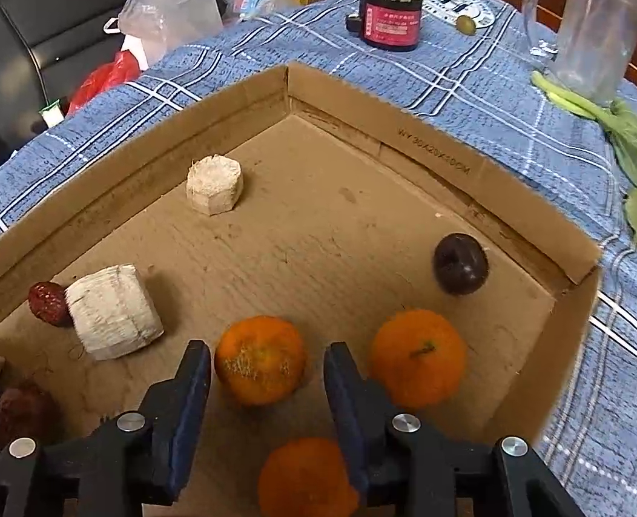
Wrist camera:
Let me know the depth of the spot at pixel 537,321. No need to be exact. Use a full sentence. The depth at the spot at pixel 537,321 is 16 cm.
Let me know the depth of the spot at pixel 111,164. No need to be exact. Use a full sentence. The depth at the spot at pixel 111,164 is 16 cm.
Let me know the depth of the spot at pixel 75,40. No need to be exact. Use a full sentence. The depth at the spot at pixel 75,40 is 66 cm.
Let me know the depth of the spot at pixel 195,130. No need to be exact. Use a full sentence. The depth at the spot at pixel 195,130 is 18 cm.
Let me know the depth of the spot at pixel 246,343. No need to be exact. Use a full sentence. The depth at the spot at pixel 246,343 is 12 cm.
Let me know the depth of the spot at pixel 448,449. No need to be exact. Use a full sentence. The depth at the spot at pixel 448,449 is 7 cm.
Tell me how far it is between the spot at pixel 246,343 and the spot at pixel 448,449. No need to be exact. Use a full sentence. The vector from the spot at pixel 246,343 to the spot at pixel 448,449 has a length of 7 cm.
